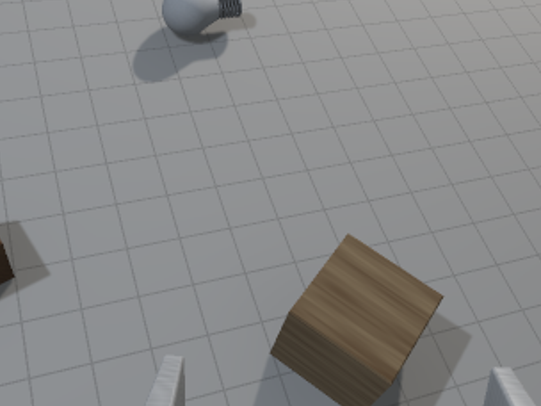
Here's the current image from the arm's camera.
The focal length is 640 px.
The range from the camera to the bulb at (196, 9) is 30.2 centimeters.
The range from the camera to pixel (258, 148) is 28.7 centimeters.
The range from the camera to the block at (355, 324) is 20.5 centimeters.
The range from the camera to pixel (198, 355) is 23.0 centimeters.
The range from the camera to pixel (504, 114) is 32.5 centimeters.
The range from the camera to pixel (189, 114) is 29.2 centimeters.
